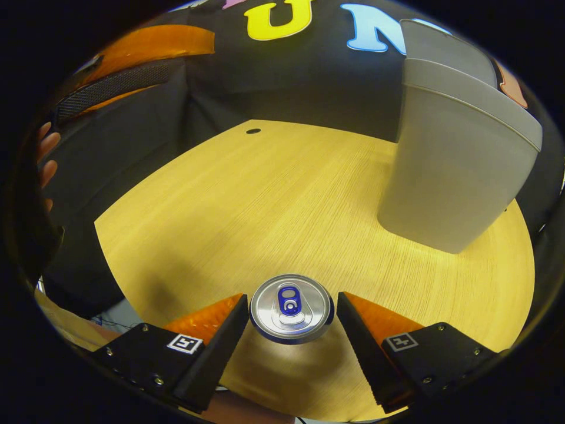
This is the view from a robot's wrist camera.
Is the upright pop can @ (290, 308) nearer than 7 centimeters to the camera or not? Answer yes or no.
no
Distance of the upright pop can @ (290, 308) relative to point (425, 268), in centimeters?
22.6 centimeters
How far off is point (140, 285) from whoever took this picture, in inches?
9.1 inches
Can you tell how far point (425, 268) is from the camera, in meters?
0.208 meters
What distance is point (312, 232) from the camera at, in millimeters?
282 millimeters
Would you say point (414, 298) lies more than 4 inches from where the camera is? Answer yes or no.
yes
